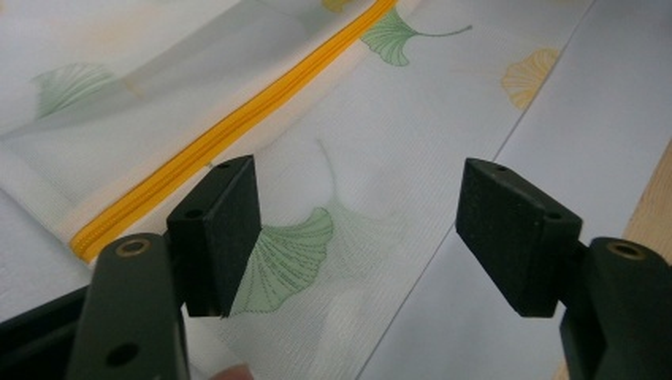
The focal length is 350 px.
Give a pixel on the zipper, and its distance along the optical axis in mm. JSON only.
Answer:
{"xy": [236, 125], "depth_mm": 146}

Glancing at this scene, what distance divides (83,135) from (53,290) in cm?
6.2

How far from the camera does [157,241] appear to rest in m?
0.072

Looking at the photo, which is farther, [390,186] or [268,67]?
[268,67]

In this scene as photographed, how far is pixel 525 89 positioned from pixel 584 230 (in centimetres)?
7.3

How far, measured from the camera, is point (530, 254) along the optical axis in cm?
7.5

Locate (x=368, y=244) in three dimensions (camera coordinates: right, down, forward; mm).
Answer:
(12, 20, 128)

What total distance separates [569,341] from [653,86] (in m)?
0.186

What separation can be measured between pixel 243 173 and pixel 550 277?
0.254ft

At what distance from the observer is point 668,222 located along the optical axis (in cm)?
14.3

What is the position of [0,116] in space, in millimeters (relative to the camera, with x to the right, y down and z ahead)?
(-138, -31, 141)

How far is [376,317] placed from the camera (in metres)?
0.116

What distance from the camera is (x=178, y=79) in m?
0.155

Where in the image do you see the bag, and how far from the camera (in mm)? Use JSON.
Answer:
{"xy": [332, 197], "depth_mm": 135}

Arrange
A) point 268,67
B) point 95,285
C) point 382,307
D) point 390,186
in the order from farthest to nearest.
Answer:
point 268,67
point 390,186
point 382,307
point 95,285

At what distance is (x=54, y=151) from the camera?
136 mm

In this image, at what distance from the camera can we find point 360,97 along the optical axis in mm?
157

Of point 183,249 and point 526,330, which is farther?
point 526,330

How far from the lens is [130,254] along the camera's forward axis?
0.068 m
